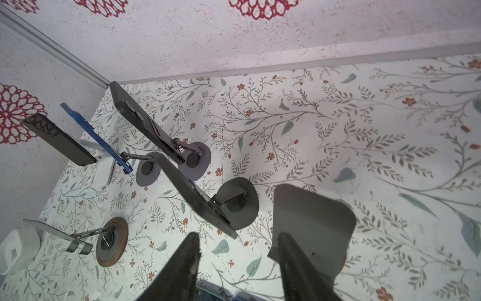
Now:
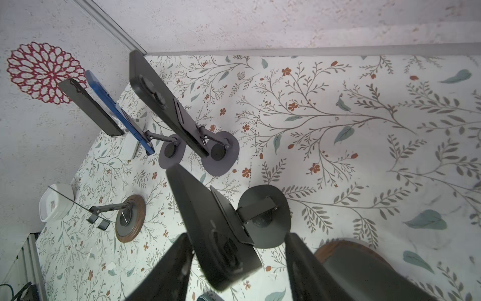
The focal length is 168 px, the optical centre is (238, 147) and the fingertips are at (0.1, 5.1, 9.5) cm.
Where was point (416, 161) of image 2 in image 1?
[334, 137]
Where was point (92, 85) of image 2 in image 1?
[72, 114]
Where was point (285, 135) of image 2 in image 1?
[246, 135]
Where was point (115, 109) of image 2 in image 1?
[94, 134]
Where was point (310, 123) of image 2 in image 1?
[263, 123]
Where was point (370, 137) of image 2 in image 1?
[305, 126]
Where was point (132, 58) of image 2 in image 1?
[113, 85]
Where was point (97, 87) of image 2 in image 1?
[77, 116]
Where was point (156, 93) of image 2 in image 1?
[136, 112]
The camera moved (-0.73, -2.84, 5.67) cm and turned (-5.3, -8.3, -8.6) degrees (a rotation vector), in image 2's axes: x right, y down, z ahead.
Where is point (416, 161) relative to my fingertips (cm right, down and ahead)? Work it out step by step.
Match in image 1: (334, 137)
Lens distortion: small
Without the rotation = (334, 137) rotated by (5.3, 8.3, 8.6) degrees = (372, 138)
Disparity in x = 372 - 416 = -44 px
Pixels from centre = 372 - 238 = 134 px
Depth = (focal length · move right - pixels from centre · move ahead) / disparity = (168 · (-0.73) - 134 · 5.67) / (-44) = (-122.64 - 759.78) / (-44) = -882.42 / (-44) = 20.1 cm
Right of the camera = (x - centre x) · depth / focal length = (416 - 238) · 20.1 / 168 = 21.3 cm
Down from the camera = (y - centre y) · depth / focal length = (161 - 147) · 20.1 / 168 = 1.7 cm
From the fingertips = (right, down, depth) - fingertips = (21.3, 1.7, 20.1) - (0.1, 5.1, 9.5) = (21.2, -3.4, 10.6) cm
If I closed now, would that point be between the fingertips? no
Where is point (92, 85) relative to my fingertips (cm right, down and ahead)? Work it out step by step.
Match in image 1: (72, 114)
Lens distortion: small
Without the rotation = (72, 114) rotated by (5.3, 8.3, 8.6) degrees = (118, 82)
Disparity in x = 118 - 92 = 26 px
Pixels from centre = 118 - 238 = -120 px
Depth = (focal length · move right - pixels from centre · move ahead) / disparity = (168 · (-0.73) - (-120) · 5.67) / 26 = (-122.64 - (-680.4)) / 26 = 557.76 / 26 = 21.5 cm
Right of the camera ≈ -18.8 cm
Down from the camera ≈ -7.4 cm
From the fingertips = (right, down, depth) - fingertips = (-18.8, -7.4, 21.5) - (0.1, 5.1, 9.5) = (-18.9, -12.5, 12.0) cm
If I closed now, would that point be between the fingertips? no
